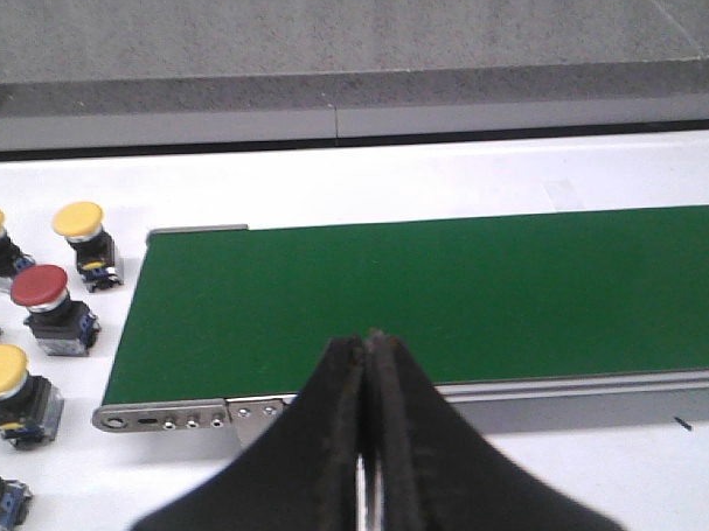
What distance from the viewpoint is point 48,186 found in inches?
23.45

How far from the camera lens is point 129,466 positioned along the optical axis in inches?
15.68

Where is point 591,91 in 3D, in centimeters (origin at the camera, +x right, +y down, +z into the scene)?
(24.8, -18.2, 59.3)

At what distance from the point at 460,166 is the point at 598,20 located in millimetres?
235

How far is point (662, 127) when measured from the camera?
2.117ft

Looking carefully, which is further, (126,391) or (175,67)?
(175,67)

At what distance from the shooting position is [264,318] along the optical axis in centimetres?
39.4

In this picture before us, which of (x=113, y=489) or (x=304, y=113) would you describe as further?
(x=304, y=113)

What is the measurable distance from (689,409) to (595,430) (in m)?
0.074

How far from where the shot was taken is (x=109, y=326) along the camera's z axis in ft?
1.561

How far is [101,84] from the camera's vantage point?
22.11 inches

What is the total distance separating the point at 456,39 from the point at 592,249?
0.299 metres

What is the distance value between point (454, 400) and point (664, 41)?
476 millimetres

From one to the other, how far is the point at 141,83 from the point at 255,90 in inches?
4.29

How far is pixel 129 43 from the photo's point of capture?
60.3 cm

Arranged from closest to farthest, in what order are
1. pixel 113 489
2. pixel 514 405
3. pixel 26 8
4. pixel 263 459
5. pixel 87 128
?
pixel 263 459 → pixel 113 489 → pixel 514 405 → pixel 87 128 → pixel 26 8

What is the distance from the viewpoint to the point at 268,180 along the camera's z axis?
0.594 metres

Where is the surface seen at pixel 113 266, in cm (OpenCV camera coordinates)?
(-20.1, 0.1, 48.6)

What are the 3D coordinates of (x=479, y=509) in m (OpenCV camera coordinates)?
(0.013, 0.025, 0.061)

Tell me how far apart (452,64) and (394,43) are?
73mm

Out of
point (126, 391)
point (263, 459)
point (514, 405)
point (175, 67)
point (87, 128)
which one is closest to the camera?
point (263, 459)

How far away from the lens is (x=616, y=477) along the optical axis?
1.263 feet

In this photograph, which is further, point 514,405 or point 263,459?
point 514,405
